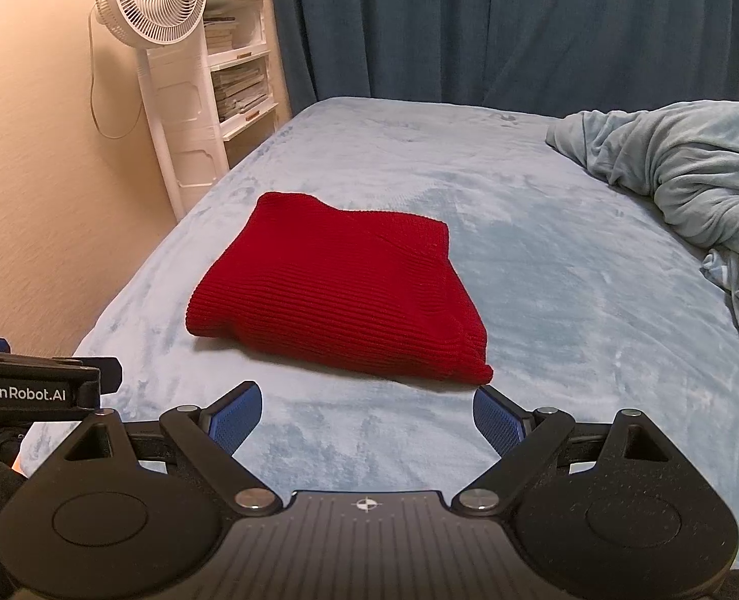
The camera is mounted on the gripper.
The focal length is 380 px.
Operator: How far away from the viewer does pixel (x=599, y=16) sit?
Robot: 88.3 centimeters
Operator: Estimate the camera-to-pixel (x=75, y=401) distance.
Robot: 10.9 centimeters
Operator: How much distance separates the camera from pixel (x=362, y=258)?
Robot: 41.1 centimeters
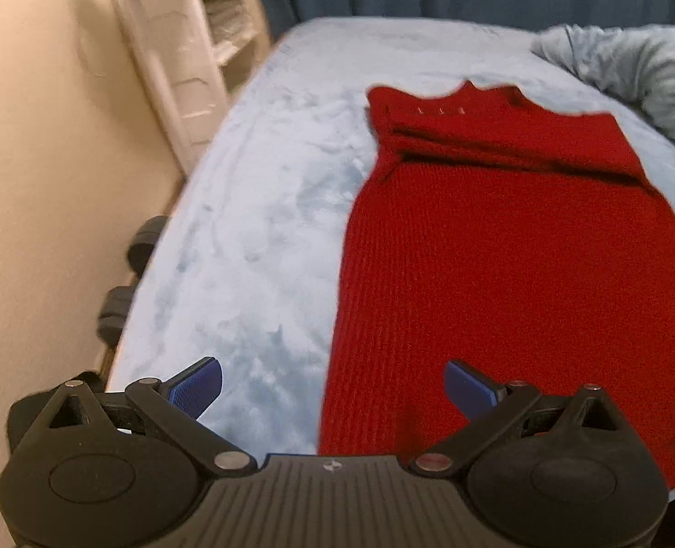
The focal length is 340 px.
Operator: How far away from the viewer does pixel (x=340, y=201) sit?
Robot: 37.3 centimeters
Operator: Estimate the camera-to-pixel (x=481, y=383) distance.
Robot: 10.6 centimeters
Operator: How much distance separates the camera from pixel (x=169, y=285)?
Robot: 32.7 centimeters
